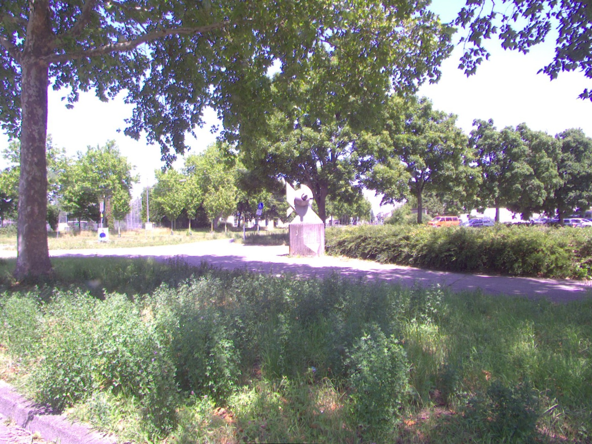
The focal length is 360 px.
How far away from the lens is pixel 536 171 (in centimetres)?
3091

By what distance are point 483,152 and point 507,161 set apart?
3.35m

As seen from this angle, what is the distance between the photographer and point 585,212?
38.5 m

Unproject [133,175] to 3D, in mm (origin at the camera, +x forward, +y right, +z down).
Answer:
(54262, -24872, -6854)

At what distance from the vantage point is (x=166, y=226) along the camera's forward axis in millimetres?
71739

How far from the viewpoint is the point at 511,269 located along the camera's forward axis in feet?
33.1

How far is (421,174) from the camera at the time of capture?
98.0 ft

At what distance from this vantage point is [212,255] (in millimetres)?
18321

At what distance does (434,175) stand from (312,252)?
53.8ft

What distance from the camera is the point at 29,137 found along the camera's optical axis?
7.93 metres

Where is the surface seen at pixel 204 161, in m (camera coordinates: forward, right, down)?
(64.10, -16.45, -10.32)

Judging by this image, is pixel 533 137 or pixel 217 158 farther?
pixel 217 158

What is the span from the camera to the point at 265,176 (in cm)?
2313

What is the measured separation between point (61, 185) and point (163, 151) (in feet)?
143

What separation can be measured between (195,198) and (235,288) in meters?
35.3

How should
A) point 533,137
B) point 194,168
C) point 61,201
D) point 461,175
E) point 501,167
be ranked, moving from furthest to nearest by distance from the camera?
point 194,168, point 61,201, point 501,167, point 533,137, point 461,175

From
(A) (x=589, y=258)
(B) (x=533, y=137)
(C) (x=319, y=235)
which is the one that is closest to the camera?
(A) (x=589, y=258)

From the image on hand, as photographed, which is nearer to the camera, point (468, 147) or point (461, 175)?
point (461, 175)

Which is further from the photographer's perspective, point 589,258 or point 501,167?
point 501,167

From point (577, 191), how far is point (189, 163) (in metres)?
57.3

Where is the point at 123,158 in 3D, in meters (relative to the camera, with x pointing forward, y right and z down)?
(52.54, -25.60, -9.01)

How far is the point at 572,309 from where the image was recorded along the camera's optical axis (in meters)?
5.64

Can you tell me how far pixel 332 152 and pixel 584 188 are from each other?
26.4 meters
